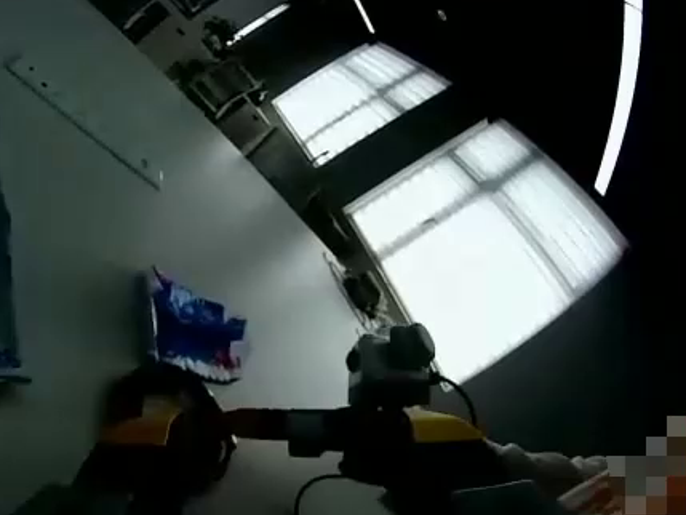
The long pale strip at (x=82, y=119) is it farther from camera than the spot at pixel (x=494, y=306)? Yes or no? No.
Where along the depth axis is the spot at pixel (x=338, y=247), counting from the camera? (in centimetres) 260.1
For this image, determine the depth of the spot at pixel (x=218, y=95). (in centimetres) 285.3
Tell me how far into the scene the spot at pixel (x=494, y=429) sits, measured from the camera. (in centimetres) 178.0
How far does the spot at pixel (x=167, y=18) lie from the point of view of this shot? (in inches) 80.2
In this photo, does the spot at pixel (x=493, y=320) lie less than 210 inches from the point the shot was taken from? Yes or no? Yes.
